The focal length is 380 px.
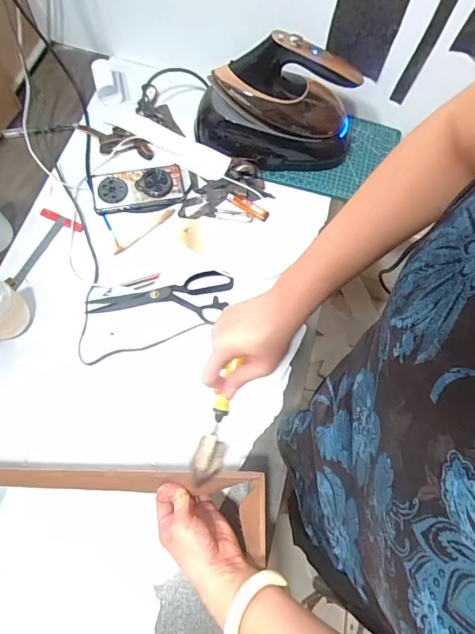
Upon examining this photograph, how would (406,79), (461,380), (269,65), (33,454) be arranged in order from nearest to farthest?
(461,380) → (33,454) → (269,65) → (406,79)

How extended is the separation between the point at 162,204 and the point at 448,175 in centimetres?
52.2

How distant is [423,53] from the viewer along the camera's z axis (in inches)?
28.06

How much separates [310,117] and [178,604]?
829mm

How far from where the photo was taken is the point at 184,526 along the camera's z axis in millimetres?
417

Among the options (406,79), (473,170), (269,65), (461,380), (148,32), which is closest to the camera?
(461,380)

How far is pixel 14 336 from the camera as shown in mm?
631

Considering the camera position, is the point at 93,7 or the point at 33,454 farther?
the point at 93,7

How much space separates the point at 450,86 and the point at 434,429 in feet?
2.74

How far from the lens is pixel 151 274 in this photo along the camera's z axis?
68.3 centimetres

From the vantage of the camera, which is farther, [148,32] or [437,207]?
[148,32]

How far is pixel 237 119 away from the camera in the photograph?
28.84 inches

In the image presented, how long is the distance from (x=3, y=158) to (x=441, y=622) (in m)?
0.96

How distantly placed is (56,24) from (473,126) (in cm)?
96.6

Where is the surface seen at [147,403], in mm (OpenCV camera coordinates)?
(-141, 136, 605)

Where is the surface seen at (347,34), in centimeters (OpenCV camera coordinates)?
(20.9, -53.5, 73.0)

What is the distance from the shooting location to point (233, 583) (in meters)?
0.39

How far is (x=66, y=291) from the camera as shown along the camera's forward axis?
0.67 metres

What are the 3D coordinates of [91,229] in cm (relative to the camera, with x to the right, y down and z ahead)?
(-27.2, -16.4, 71.8)

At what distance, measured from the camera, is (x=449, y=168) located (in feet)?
1.12

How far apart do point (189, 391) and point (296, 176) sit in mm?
489

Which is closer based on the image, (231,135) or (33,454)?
(33,454)

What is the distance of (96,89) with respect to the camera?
2.779 feet
